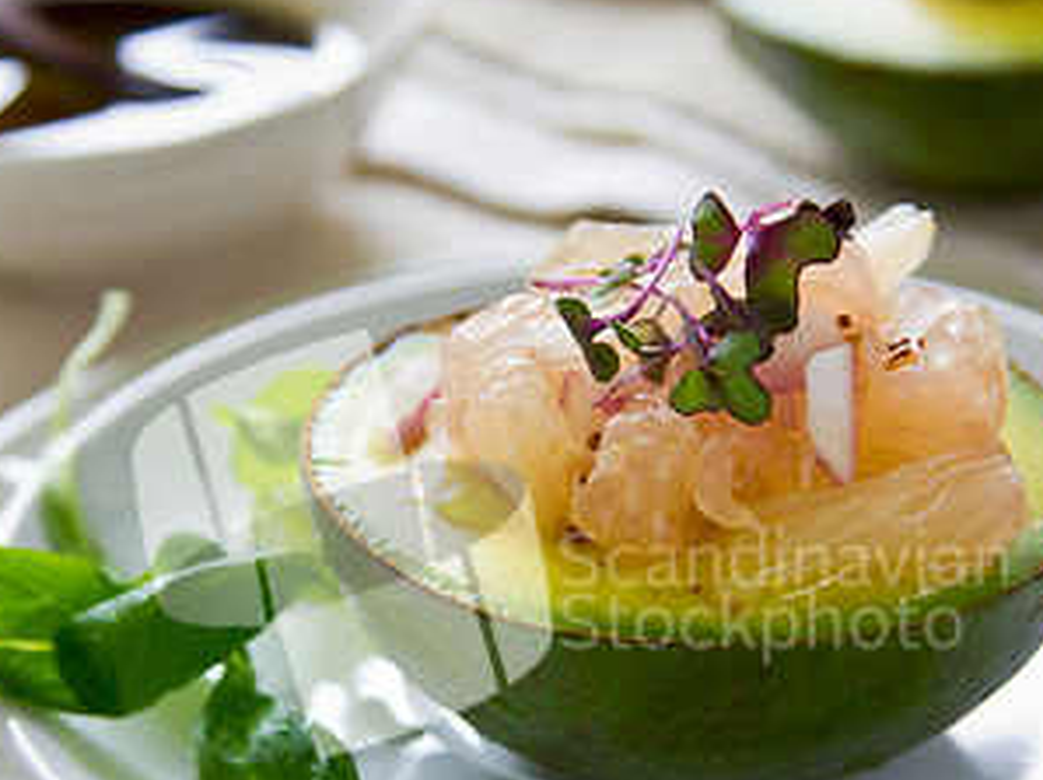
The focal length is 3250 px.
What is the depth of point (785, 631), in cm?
39.9
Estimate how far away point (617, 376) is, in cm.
41.7
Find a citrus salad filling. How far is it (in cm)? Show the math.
Pixel: (743, 393)
Edges: (442, 365), (1002, 407)
Size in the image = √((1002 − 442)² + (407 − 365)²) = 562 px
Actual size ≈ 7.1 cm
Depth = focal length × actual size / size in the image = 3250 × 7.1 / 562 = 41.1 cm
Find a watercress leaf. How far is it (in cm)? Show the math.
Pixel: (176, 627)
Edges: (68, 680), (320, 564)
Size in the image = √((320 − 68)² + (680 − 564)²) = 277 px
Actual size ≈ 3.7 cm
Depth = focal length × actual size / size in the image = 3250 × 3.7 / 277 = 43.4 cm
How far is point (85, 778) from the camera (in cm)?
41.7
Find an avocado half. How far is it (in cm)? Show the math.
Pixel: (677, 641)
Edges: (341, 578), (1034, 648)
Size in the image = √((1034 − 341)² + (648 − 578)²) = 697 px
Actual size ≈ 8.7 cm
Depth = focal length × actual size / size in the image = 3250 × 8.7 / 697 = 40.6 cm
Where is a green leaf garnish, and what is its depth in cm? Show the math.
Pixel: (726, 302)
Edges: (589, 369), (852, 222)
Size in the image = √((852 − 589)² + (369 − 222)²) = 301 px
Actual size ≈ 3.8 cm
Depth = focal length × actual size / size in the image = 3250 × 3.8 / 301 = 41.0 cm
